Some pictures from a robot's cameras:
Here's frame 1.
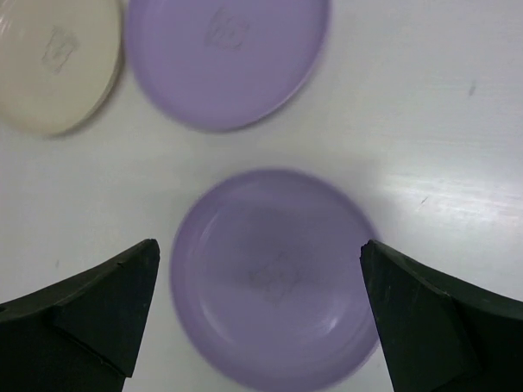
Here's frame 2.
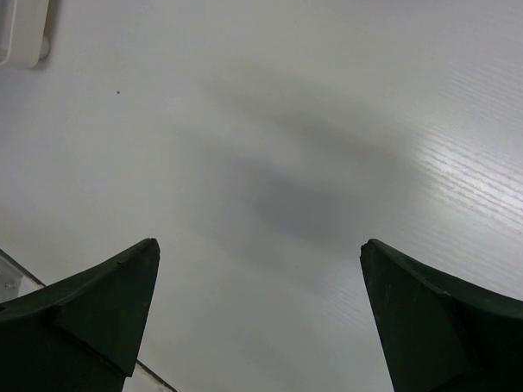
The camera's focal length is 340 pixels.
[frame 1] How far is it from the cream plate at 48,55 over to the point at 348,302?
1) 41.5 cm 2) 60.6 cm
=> 1)
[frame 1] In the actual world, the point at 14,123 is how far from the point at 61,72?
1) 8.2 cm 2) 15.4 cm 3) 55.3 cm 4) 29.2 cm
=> 1)
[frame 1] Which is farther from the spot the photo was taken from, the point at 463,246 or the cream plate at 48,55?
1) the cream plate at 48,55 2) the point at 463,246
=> 1)
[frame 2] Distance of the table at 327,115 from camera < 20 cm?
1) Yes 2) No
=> 2)
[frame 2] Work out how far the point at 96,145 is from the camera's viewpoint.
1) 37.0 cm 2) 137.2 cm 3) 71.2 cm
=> 1)
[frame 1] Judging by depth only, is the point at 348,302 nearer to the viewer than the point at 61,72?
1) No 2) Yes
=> 2)
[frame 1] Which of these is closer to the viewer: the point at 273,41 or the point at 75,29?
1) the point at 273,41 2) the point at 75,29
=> 1)
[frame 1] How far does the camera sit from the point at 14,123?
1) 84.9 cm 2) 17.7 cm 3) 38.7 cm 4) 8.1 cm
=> 3)
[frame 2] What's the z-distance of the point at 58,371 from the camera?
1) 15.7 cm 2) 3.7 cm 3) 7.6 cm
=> 3)
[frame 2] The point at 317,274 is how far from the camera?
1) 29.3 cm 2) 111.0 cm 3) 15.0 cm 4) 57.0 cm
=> 1)
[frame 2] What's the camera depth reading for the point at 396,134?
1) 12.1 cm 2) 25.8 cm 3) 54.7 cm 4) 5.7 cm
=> 2)
